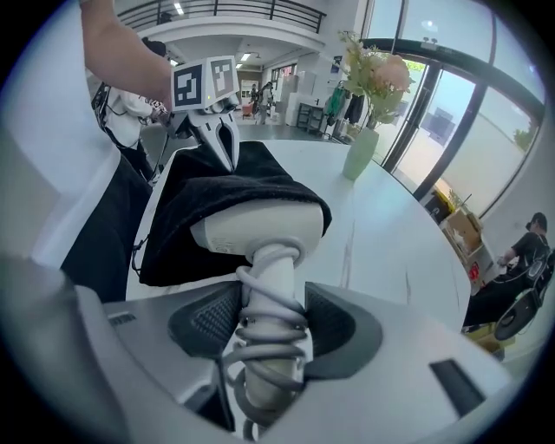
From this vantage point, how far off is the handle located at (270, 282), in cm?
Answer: 8.8 cm
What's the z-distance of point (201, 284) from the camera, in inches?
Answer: 4.9 in
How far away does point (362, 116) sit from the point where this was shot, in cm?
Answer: 202.2 cm
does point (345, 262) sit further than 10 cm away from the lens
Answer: yes
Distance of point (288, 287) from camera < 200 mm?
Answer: yes
